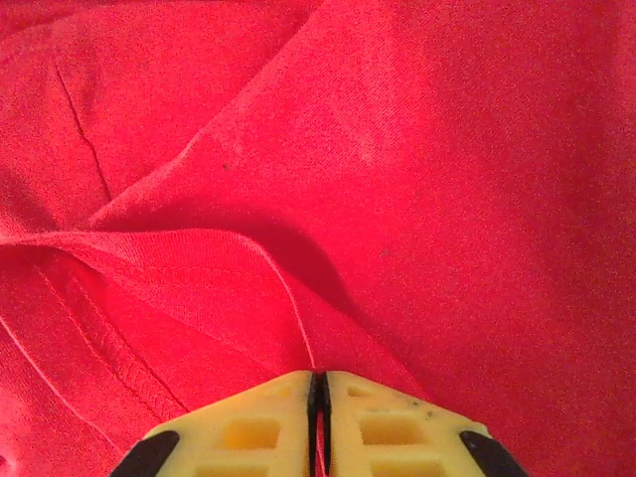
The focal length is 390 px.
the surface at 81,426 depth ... 11 cm.
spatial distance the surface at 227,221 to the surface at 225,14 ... 6 cm.
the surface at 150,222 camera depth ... 11 cm.
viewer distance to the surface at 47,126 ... 12 cm.
